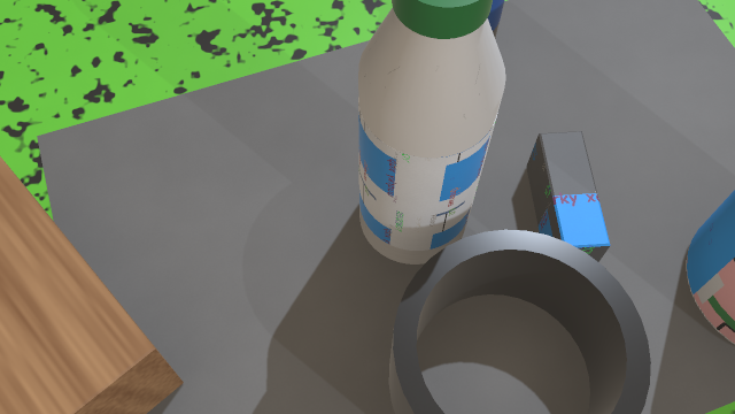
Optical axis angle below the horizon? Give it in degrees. 62
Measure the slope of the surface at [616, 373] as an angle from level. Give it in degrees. 90
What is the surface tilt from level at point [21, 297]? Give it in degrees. 0
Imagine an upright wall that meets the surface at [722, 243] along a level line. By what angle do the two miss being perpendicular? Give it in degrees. 90
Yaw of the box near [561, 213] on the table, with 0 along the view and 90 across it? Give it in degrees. 5
